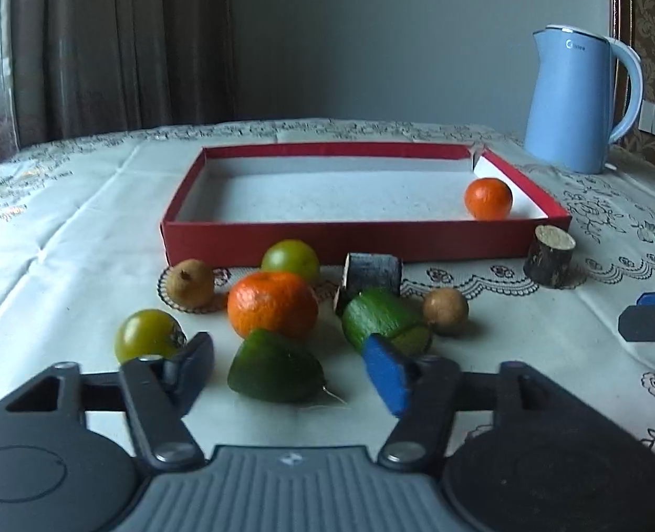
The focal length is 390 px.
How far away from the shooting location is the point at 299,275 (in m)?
0.21

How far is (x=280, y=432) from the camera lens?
0.15 metres

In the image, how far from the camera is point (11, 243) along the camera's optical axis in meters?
0.27

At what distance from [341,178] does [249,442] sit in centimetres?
30.6

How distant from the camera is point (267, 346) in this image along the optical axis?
16.1cm

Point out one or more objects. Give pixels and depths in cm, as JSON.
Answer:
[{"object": "red tray", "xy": [355, 243], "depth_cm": 25.5}, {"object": "tablecloth", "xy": [40, 227], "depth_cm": 29.2}, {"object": "blue kettle", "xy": [575, 101], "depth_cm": 48.4}, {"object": "green wedge", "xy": [273, 372], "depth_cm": 15.7}, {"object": "cut green fruit", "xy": [384, 322], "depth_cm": 17.9}]

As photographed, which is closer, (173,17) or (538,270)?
(538,270)

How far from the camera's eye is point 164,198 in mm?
352

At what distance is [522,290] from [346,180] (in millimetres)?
215

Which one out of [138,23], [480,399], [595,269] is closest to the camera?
[480,399]

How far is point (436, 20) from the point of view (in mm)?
1004

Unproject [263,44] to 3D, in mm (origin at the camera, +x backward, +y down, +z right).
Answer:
(-1168, -752, -206)

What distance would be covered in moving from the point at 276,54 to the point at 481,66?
67.6 centimetres

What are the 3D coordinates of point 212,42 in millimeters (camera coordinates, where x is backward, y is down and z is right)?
(-1144, -766, -380)

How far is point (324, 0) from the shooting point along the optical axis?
3.448ft

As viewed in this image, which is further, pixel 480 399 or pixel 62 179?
pixel 62 179

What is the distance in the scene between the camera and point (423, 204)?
0.36 meters

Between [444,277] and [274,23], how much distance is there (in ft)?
3.97
